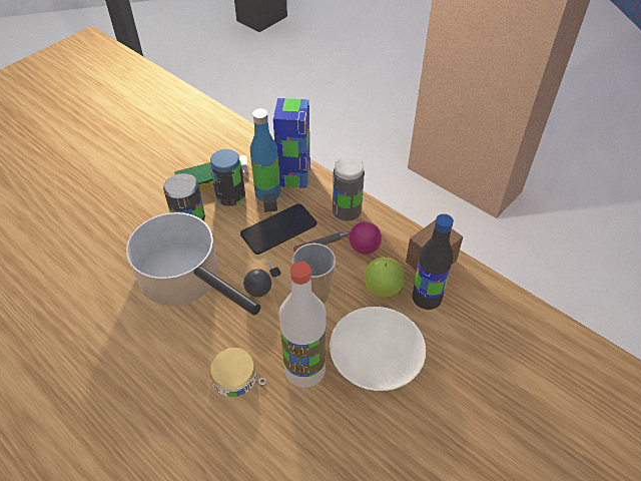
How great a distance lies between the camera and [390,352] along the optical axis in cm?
114.2

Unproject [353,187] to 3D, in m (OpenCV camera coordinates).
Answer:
(0.068, -0.110, 1.277)

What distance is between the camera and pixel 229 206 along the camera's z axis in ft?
4.57

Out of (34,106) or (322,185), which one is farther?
(34,106)

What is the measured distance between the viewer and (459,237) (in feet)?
4.02

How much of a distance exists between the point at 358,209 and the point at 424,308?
0.888 ft

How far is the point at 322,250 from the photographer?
117.7cm

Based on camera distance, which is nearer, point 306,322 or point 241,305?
point 306,322

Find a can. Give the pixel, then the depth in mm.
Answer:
[232, 372], 1080 mm

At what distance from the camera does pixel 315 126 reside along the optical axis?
2.91 meters

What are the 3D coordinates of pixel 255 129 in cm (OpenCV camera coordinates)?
(-13.5, -23.1, 126.4)

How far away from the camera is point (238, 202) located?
4.553 feet

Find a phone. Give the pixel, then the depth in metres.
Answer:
[277,228], 1.336 metres

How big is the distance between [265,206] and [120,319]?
397 mm

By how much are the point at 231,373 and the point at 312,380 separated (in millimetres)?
145

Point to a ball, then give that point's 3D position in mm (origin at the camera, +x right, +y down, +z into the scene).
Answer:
(365,237), at (92, -5, 1249)

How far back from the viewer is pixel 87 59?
5.838 ft

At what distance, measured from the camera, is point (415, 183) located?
265.6 centimetres

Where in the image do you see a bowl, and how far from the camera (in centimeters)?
(378, 348), 114.8 centimeters

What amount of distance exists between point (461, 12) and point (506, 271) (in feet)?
3.16
